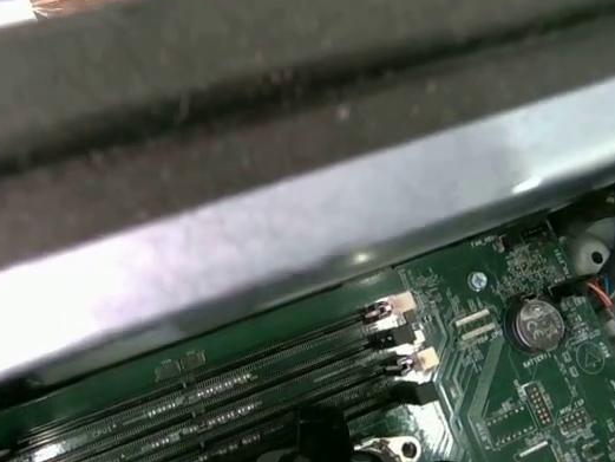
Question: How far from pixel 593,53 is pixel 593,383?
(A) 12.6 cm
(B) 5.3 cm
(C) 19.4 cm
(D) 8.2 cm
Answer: (C)

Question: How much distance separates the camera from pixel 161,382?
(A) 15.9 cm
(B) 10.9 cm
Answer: (A)

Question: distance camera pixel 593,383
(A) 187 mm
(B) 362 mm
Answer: (A)

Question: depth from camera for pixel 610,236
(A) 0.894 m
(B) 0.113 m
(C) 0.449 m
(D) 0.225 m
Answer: (D)

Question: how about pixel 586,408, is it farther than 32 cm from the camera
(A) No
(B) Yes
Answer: (A)

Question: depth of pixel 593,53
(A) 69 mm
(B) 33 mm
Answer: (B)

